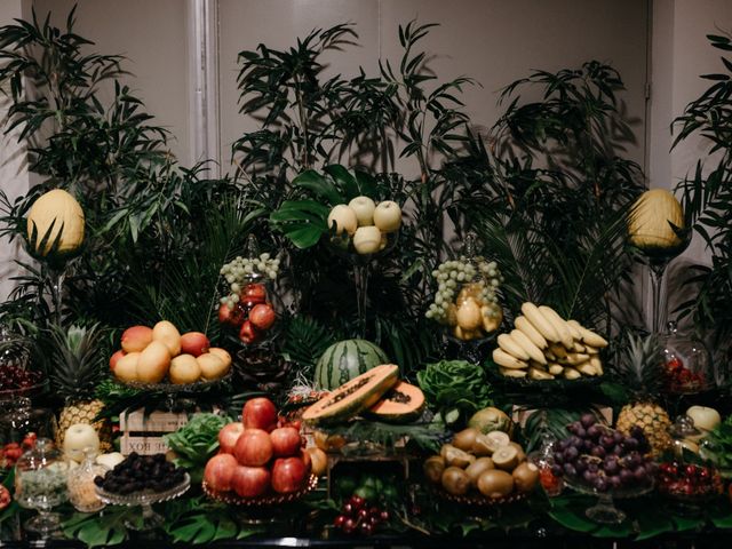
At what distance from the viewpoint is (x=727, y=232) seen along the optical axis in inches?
134

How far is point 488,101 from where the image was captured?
4.04 meters

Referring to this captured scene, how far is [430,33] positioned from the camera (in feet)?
13.1

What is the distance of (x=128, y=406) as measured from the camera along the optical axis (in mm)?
2914

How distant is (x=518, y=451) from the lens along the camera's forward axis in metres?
2.33

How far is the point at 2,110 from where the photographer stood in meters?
3.63

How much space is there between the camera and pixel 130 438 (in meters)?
2.87

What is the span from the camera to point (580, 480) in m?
2.20

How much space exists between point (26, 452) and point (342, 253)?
1.40 meters

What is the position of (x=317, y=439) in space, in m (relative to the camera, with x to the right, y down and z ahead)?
(-0.17, 0.57, 2.65)

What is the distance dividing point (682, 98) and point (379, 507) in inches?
104

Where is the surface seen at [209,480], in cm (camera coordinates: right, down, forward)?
(-46, 61, 228)

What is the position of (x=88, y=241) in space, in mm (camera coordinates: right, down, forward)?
(-1225, -144, 3389)

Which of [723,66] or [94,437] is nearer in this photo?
[94,437]

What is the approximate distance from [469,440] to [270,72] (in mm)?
2266

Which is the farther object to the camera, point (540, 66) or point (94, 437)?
point (540, 66)

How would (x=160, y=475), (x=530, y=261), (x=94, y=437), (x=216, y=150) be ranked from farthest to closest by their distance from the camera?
(x=216, y=150)
(x=530, y=261)
(x=94, y=437)
(x=160, y=475)

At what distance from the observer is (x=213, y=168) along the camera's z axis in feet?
13.3

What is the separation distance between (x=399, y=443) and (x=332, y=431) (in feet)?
0.93

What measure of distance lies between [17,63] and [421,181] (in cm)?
200

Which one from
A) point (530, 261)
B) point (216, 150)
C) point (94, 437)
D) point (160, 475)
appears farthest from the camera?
point (216, 150)

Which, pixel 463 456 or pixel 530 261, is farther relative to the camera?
pixel 530 261

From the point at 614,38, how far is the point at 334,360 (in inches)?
95.3
